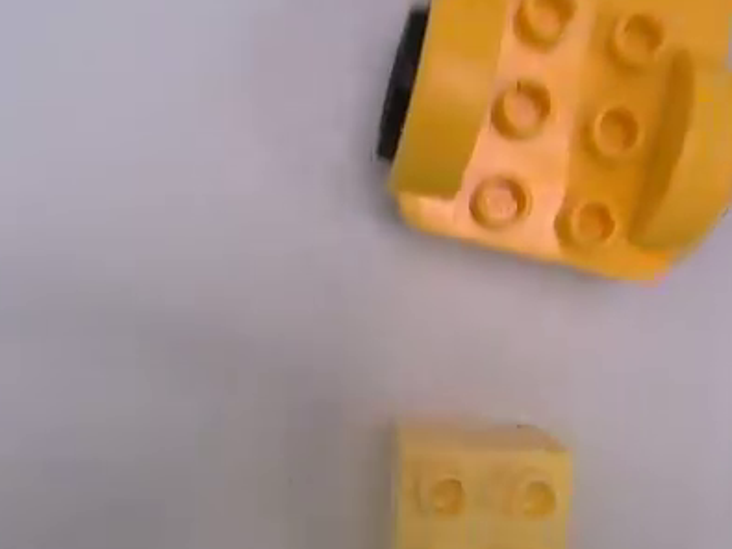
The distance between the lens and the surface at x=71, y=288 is 14.2 centimetres.
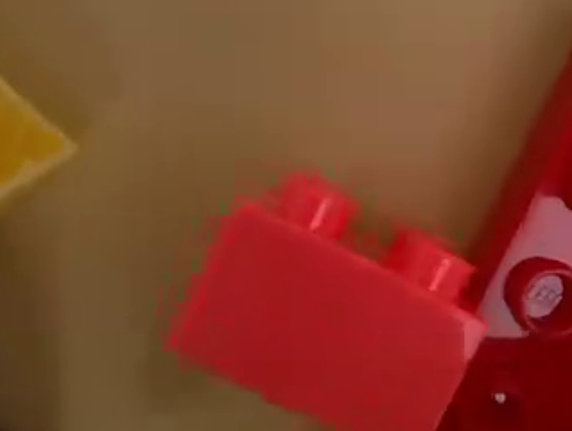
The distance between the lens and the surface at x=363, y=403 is 7.7 centimetres.
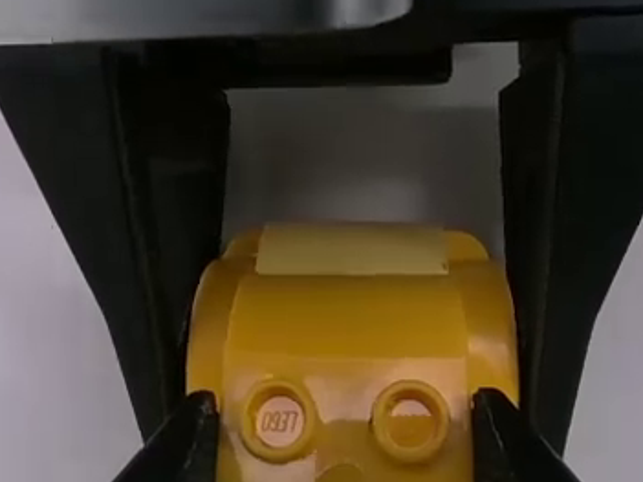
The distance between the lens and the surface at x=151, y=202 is 11.3 centimetres.
